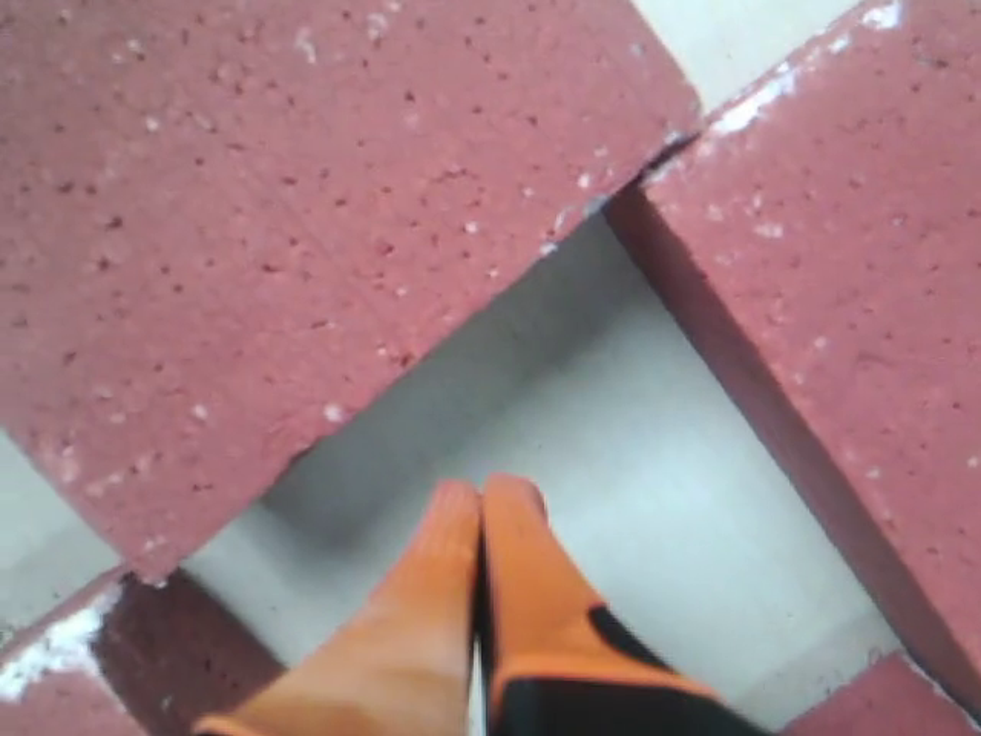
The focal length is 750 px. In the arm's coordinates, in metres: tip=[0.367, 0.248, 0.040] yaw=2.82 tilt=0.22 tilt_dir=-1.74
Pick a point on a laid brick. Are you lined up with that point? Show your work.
Laid brick: pixel (134, 658)
Spot straight below the gripper: (491, 439)
Offset right in the picture ≈ -0.064 m
Offset up in the picture ≈ -0.030 m
Picture right, in the arm's axes = (cos(yaw), sin(yaw)) = (cos(2.82), sin(2.82)) = (-0.949, 0.316)
Picture up, in the arm's axes = (-sin(yaw), cos(yaw)) = (-0.316, -0.949)
Move = offset right · picture right + offset up · picture up = -0.064 · (-0.949, 0.316) + (-0.030) · (-0.316, -0.949) = (0.070, 0.008) m
New position = tip + move = (0.367, 0.248) + (0.070, 0.008) = (0.437, 0.256) m
Distance to move = √(0.070² + 0.008²) = 0.070 m
Lined up (within 0.02 m)? 0.070 ≥ 0.02, so no
